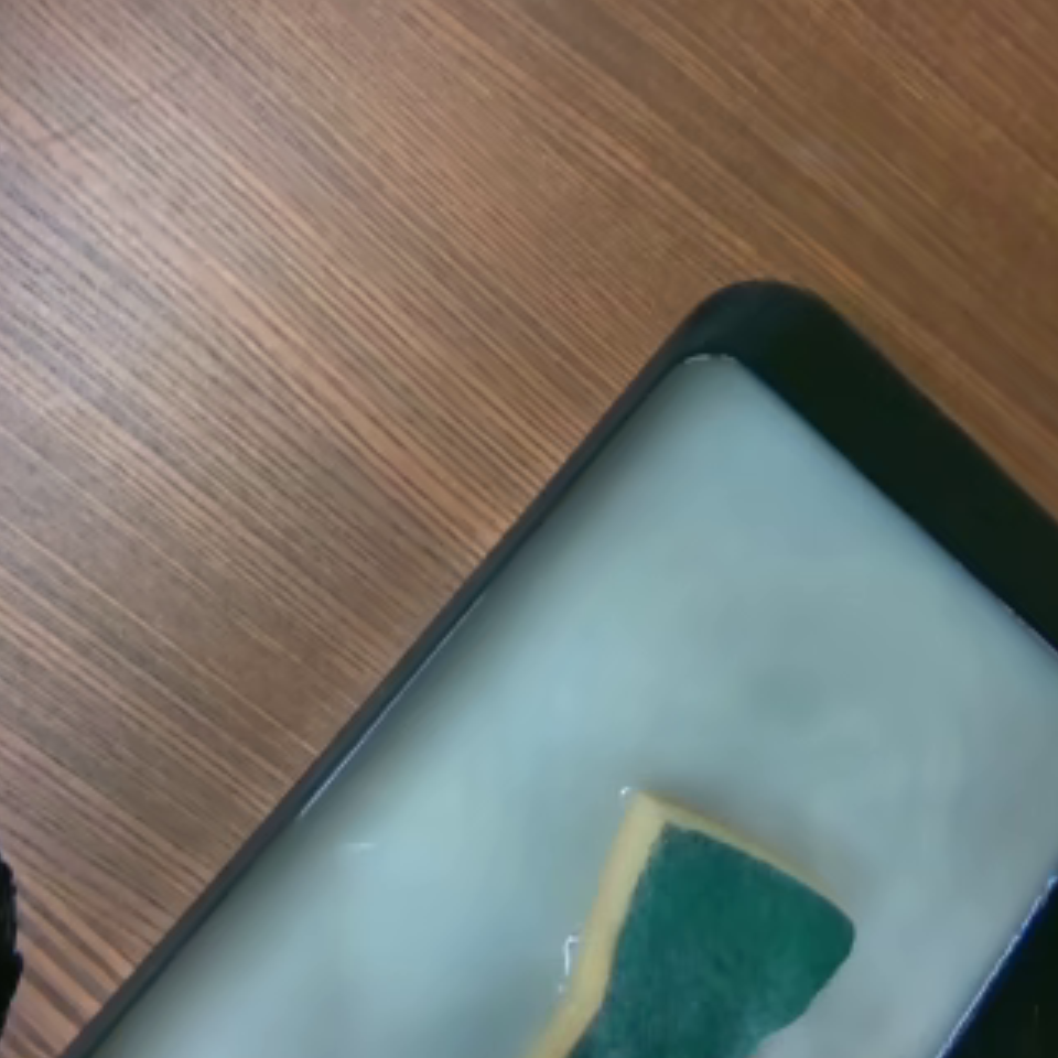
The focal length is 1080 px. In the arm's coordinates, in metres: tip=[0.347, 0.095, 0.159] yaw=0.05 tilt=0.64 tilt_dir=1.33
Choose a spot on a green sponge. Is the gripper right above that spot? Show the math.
Green sponge: pixel (719, 943)
Where the gripper would land: (398, 730)
Offset right in the image ≈ 0.071 m
Offset up in the image ≈ -0.046 m
Image right, in the arm's axes = (cos(yaw), sin(yaw)) = (cos(0.05), sin(0.05)) = (0.999, 0.050)
Image up, in the arm's axes = (-sin(yaw), cos(yaw)) = (-0.050, 0.999)
Move = offset right * image right + offset up * image up = 0.071 * (0.999, 0.050) + (-0.046) * (-0.050, 0.999) = (0.073, -0.042) m
New position = tip + move = (0.347, 0.095) + (0.073, -0.042) = (0.420, 0.053) m
Length of the move = sqrt(0.073^2 + (-0.042)^2) = 0.084 m
Lined up (within 0.02 m)? 0.084 >= 0.02, so no
